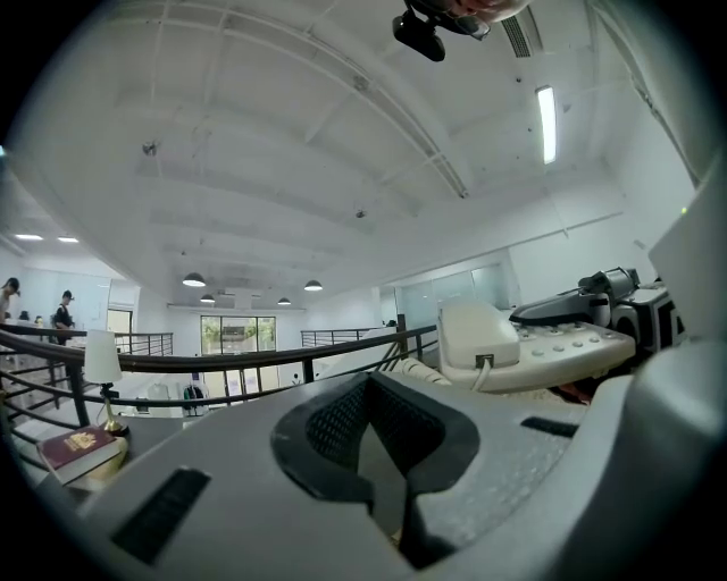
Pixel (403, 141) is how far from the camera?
2.125 m
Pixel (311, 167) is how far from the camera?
2.545 m
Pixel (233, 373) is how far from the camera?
6.260 m
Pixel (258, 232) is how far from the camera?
4.034 m
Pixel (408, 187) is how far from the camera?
3.224 m
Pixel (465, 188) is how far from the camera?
2.863 m
